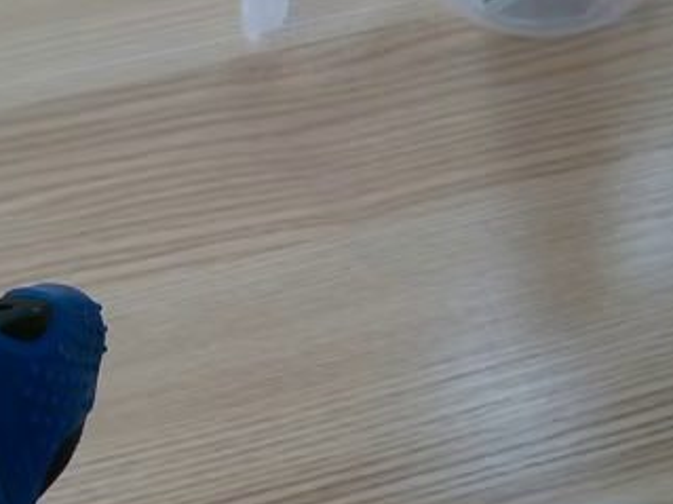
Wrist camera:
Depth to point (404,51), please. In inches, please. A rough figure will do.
It's about 11 inches away.

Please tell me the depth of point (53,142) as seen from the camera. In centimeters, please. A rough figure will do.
It's 26 centimeters away.

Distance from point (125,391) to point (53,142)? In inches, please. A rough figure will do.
Just about 4 inches.

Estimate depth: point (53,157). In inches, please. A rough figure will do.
Approximately 10 inches.

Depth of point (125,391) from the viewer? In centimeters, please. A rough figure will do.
It's roughly 20 centimeters from the lens.

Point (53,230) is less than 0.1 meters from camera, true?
no

